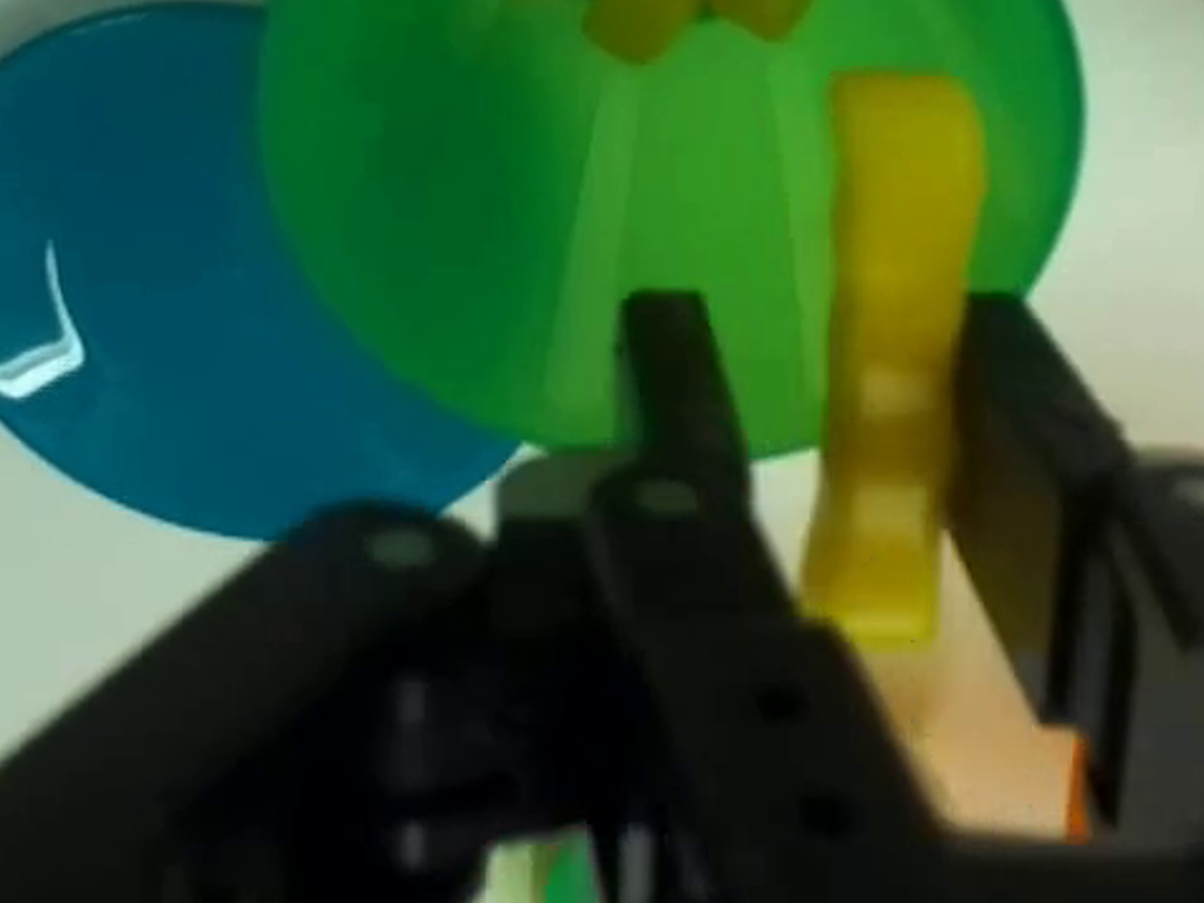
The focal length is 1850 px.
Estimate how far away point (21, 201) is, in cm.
27.6
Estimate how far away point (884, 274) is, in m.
0.161
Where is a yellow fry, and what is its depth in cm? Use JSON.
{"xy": [904, 357], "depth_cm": 16.2}
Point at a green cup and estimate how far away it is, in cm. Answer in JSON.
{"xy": [441, 155], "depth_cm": 21.0}
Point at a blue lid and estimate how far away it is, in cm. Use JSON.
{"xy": [137, 279], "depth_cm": 28.1}
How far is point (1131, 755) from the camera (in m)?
0.124
